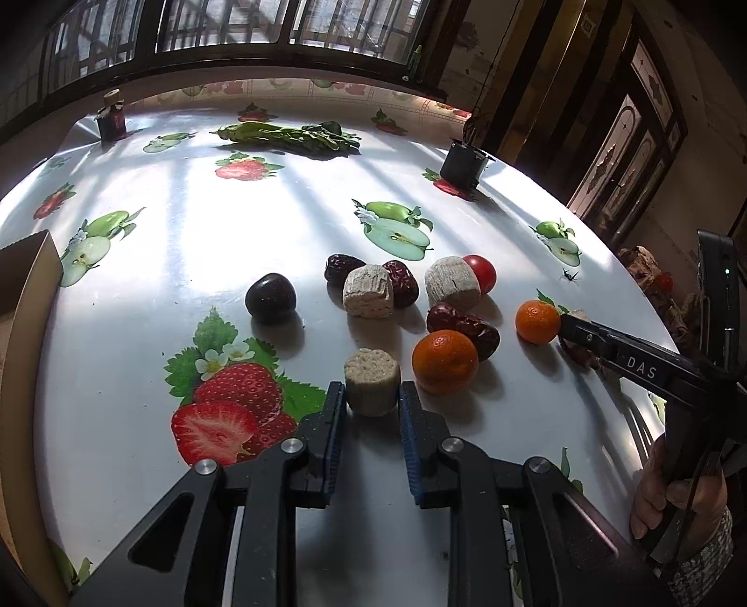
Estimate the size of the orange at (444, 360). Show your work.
Physical size ≈ 3.1 cm
Opposite edges: (440, 330), (449, 393)
Size in pixels = √((449 − 440)² + (393 − 330)²) = 64 px
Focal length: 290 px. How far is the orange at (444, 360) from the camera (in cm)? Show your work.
Distance from the camera = focal length × physical size ÷ size in pixels = 290 × 3.1 ÷ 64 = 14.0 cm
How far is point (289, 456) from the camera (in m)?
0.07
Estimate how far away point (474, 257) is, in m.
0.20
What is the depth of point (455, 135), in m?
0.56
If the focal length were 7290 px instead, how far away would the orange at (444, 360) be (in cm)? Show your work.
Distance from the camera = focal length × physical size ÷ size in pixels = 7290 × 3.1 ÷ 64 = 353.1 cm
